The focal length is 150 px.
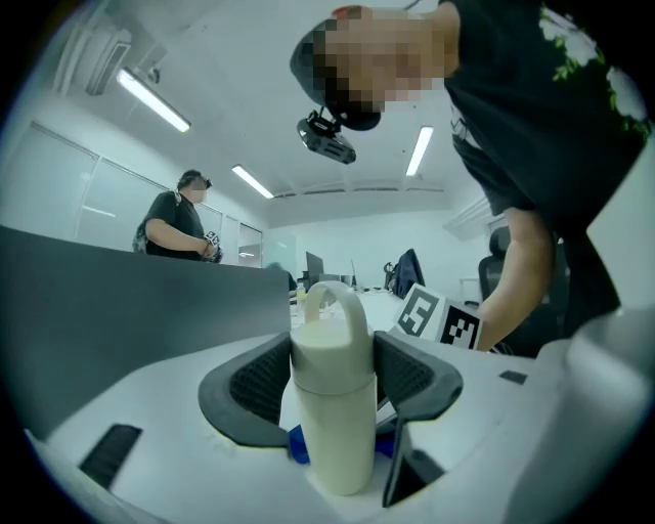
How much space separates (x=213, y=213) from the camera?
90.32 inches

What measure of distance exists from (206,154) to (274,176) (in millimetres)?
1579

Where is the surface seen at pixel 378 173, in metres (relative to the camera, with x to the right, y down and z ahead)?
(1.087, -2.018, 3.202)

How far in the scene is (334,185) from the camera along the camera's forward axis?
375.2cm

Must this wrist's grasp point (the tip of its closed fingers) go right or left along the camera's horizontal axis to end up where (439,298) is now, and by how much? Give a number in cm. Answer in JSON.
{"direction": "right", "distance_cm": 9.5}

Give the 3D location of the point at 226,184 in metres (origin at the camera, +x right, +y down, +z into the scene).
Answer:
(-2.060, -1.510, 2.536)

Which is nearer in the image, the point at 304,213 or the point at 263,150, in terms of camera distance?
the point at 263,150

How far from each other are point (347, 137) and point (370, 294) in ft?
8.48

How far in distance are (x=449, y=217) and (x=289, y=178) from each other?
4.07m

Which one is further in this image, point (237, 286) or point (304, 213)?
point (304, 213)

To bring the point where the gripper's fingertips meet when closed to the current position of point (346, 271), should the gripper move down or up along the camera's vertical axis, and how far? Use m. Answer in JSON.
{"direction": "down", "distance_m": 0.197}

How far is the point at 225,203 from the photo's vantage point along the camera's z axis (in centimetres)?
255.3

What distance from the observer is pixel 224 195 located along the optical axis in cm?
251.8

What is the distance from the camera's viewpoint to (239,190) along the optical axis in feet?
9.53

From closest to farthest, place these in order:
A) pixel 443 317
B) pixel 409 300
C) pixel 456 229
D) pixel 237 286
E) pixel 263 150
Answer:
1. pixel 443 317
2. pixel 409 300
3. pixel 237 286
4. pixel 263 150
5. pixel 456 229

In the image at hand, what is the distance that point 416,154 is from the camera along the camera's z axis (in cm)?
191.2

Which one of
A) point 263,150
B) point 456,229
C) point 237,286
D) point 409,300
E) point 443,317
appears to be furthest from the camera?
point 456,229

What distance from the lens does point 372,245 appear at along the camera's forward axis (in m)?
3.52

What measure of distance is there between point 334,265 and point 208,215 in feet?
9.00

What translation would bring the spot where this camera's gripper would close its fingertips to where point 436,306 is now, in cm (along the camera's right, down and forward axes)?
(9.1, -1.1, 1.5)

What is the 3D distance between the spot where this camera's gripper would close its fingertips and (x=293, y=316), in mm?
779

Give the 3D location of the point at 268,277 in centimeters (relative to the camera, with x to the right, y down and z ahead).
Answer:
(-18.4, 5.0, 43.6)

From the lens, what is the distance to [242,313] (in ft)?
1.06

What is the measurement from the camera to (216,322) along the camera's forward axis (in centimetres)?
25.2

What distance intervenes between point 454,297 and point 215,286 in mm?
4245

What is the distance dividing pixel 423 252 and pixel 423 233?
45.2 cm
